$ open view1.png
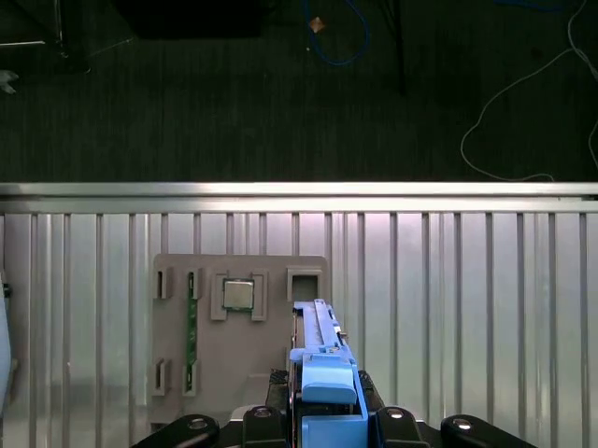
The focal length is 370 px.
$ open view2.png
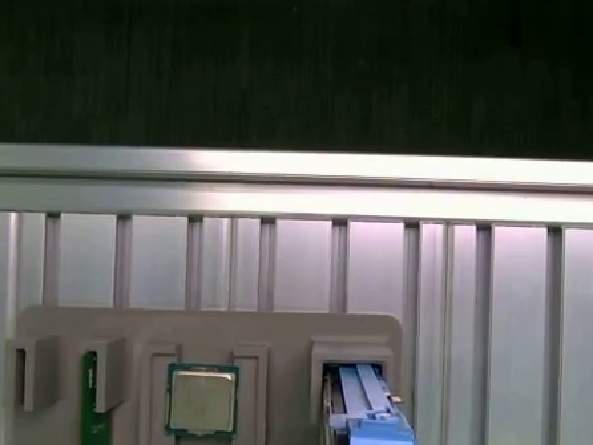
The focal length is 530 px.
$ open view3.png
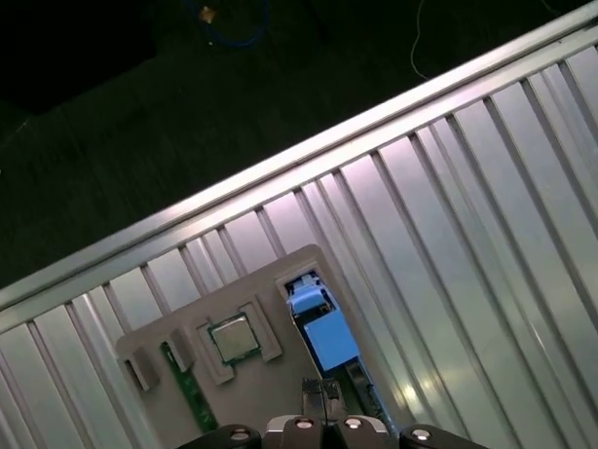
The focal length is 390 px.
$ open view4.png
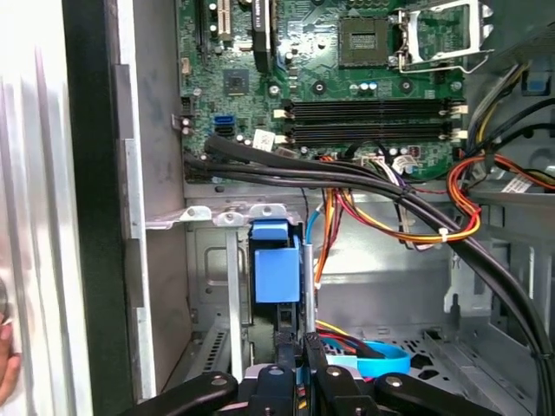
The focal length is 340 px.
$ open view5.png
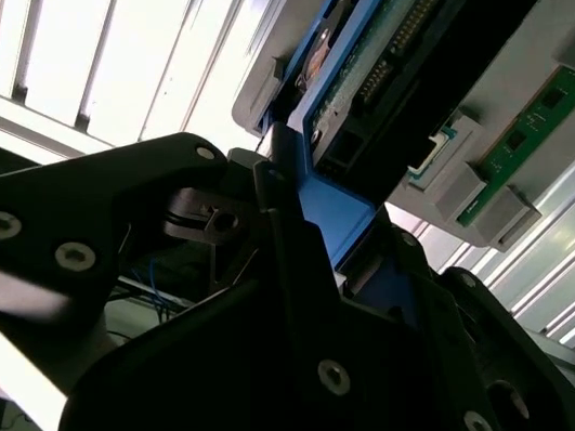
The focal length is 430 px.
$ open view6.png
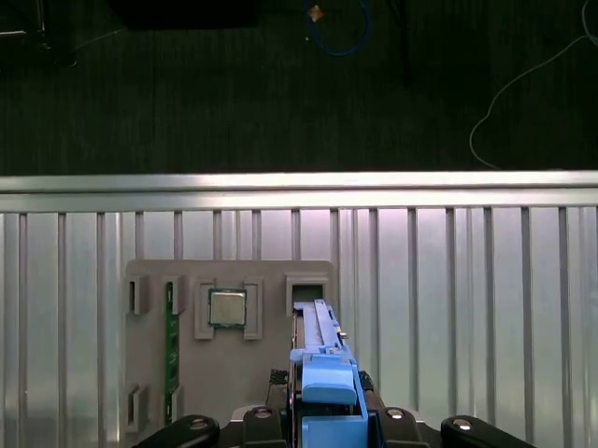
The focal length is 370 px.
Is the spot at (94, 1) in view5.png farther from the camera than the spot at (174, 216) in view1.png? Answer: no
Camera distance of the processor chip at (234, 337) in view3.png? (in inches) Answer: 13.1 inches
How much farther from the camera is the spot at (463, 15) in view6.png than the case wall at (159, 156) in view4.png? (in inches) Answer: 38.5 inches
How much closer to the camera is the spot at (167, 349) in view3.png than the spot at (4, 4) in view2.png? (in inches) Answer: 33.9 inches
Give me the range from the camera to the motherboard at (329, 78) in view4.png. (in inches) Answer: 11.6 inches
